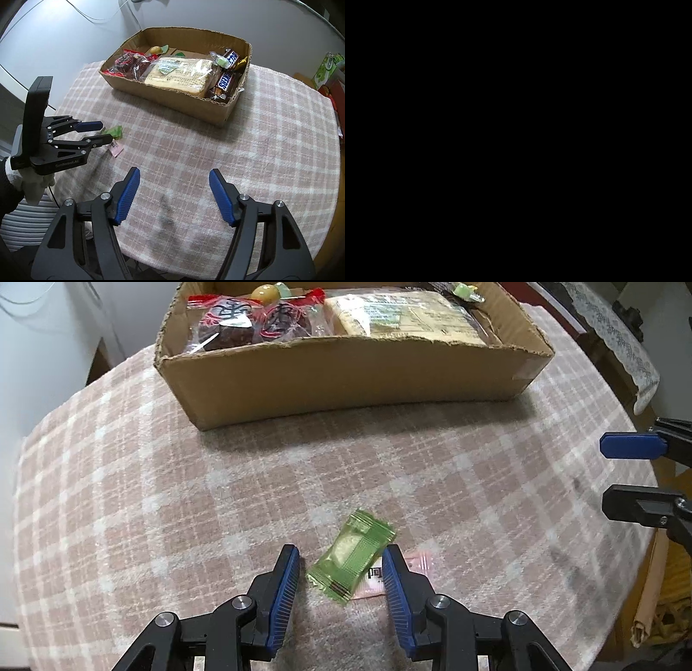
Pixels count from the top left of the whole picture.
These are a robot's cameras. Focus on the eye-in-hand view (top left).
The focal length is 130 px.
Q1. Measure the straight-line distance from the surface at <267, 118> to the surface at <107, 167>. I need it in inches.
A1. roughly 10.9 in

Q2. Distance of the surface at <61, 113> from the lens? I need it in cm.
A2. The camera is 30.2 cm from the surface at <61, 113>.

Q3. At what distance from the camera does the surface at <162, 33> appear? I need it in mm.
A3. That's 241 mm.

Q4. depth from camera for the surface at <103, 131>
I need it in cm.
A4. 23.1 cm, roughly.

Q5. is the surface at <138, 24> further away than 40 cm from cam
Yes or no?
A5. Yes.

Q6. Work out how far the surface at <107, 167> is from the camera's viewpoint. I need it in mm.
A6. That's 202 mm.

